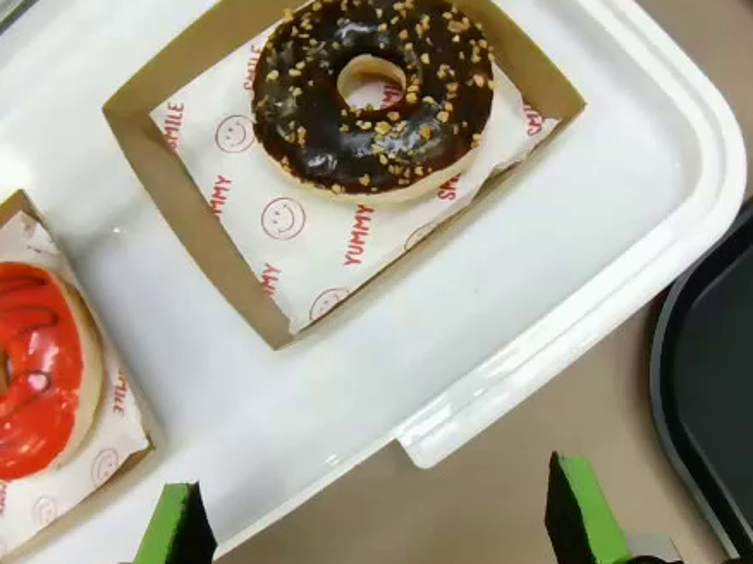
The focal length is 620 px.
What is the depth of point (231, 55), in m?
0.258
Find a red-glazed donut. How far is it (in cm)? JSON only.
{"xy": [11, 355], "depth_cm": 23.1}
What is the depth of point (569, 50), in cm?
22.9
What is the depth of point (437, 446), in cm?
21.0
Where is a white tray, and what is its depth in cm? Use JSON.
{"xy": [635, 191], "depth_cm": 21.9}
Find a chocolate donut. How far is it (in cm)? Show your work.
Position in the image: (401, 35)
Endpoints: (253, 92), (492, 92)
Apparent span = 492 - 253 = 239 px
True span ≈ 8.8 cm
Distance from the camera = focal length * true span / apparent span = 620 * 8.8 / 239 = 22.8 cm
